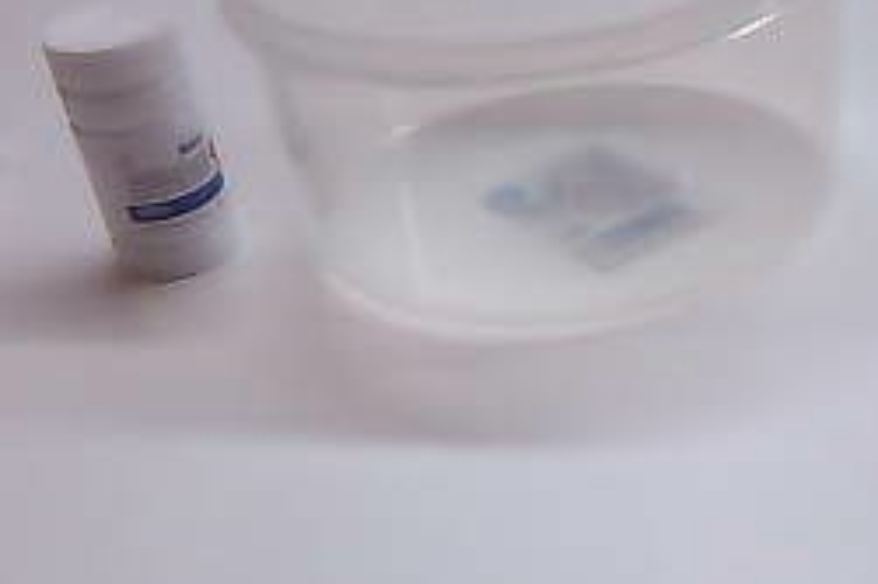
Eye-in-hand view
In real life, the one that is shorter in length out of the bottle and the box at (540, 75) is the bottle.
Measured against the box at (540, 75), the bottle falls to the left in the image.
